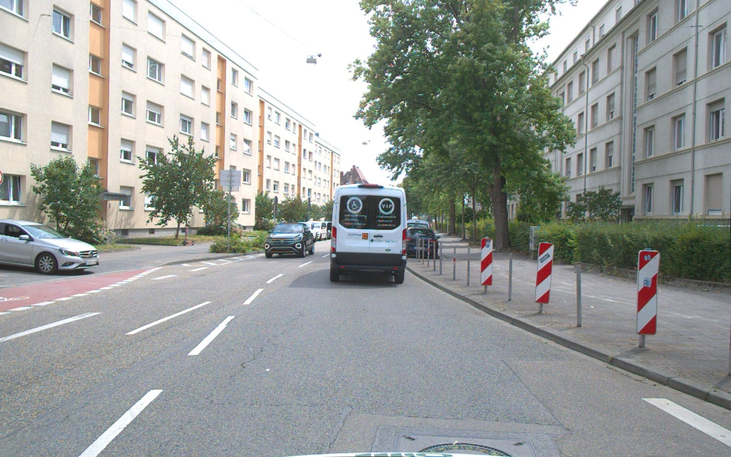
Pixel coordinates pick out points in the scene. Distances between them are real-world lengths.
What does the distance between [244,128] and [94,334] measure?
171 feet

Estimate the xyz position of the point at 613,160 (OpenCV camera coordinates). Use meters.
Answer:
(15.65, -3.95, 39.80)

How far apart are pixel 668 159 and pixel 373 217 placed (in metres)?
22.1

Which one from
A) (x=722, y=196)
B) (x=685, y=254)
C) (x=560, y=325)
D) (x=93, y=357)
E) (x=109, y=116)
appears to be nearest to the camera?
(x=93, y=357)

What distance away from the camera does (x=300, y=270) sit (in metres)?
20.2

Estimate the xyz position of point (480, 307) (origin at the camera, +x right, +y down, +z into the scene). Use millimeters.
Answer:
(2119, 1528, 11928)

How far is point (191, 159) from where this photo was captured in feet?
127

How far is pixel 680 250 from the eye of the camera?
15.5 m

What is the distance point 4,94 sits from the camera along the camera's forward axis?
27.4m

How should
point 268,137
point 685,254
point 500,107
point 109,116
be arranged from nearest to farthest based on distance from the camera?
point 685,254, point 500,107, point 109,116, point 268,137

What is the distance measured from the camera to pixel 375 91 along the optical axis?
31.0m

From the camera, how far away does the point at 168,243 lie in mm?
35731

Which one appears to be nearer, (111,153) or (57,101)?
(57,101)

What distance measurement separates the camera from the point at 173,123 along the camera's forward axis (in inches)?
1726

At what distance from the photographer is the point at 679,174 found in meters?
30.0

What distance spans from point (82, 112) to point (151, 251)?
31.5 ft

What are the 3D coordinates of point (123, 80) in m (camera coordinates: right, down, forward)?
(-14.99, -8.35, 37.22)

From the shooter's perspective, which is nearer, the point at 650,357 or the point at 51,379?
the point at 51,379

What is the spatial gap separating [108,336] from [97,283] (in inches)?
335

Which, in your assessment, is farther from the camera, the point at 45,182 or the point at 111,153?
the point at 111,153

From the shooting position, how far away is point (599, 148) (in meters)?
42.8

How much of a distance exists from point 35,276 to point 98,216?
12.4 meters

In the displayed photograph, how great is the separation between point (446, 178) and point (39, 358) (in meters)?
37.9
